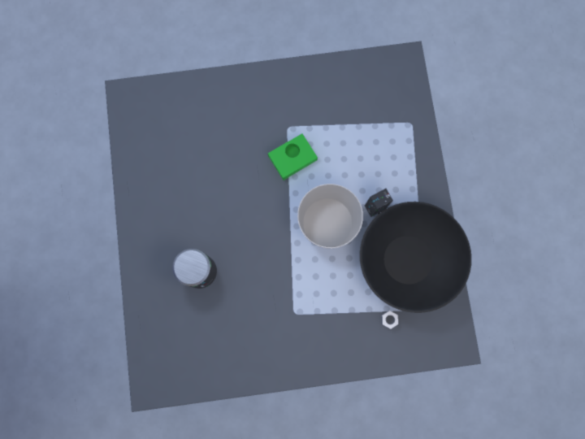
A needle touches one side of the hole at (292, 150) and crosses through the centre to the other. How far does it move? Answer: 33 mm.
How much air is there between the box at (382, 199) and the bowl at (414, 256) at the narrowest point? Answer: 6 mm.
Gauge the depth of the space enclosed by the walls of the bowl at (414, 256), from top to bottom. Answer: 76 mm.
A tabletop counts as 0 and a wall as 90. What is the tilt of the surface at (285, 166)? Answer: 0°.
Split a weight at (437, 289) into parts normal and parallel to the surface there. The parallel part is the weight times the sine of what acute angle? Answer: 42°.
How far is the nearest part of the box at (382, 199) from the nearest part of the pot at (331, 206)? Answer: 23 mm.
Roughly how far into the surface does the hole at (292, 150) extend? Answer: 22 mm.
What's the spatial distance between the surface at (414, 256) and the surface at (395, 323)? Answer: 152 mm.
